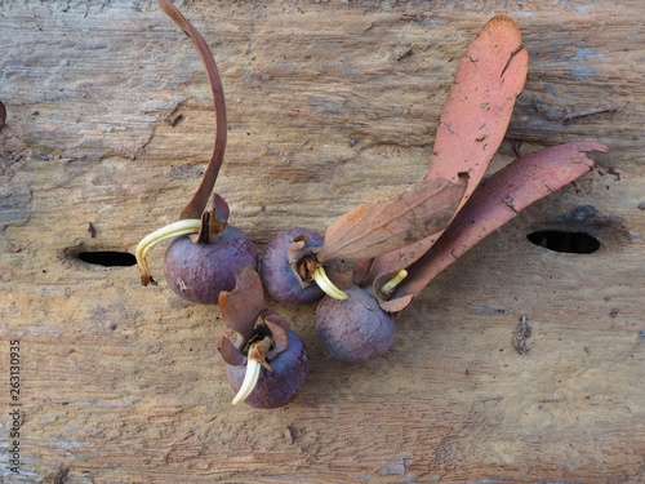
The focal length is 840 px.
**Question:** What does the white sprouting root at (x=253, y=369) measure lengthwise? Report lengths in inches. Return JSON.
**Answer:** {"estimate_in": 0.8}

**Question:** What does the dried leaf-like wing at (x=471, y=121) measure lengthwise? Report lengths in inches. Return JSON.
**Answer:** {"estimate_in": 3.5}

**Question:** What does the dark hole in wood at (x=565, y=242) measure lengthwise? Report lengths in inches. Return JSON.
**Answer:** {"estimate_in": 1.0}

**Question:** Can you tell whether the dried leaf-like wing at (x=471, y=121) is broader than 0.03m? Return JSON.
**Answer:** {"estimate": false}

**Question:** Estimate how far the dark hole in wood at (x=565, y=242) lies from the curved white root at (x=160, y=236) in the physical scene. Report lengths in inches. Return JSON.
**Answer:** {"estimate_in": 5.5}

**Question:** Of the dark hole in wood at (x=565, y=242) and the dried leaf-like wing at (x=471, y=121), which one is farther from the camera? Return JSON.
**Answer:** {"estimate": "dark hole in wood"}

